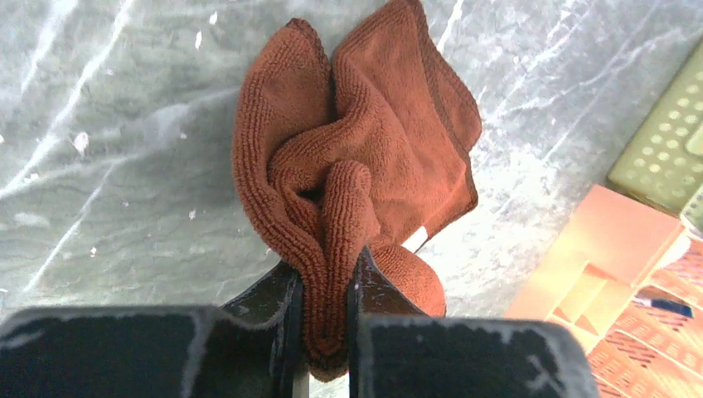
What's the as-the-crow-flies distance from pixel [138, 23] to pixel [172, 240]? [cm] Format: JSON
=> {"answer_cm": 8.6}
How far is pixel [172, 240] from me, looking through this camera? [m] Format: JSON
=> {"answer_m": 0.155}
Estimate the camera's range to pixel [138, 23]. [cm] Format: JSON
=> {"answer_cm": 11.2}
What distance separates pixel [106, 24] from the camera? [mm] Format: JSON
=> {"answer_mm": 108}
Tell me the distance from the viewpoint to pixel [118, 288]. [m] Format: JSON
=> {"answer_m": 0.151}
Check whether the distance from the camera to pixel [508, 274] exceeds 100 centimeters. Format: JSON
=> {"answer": false}
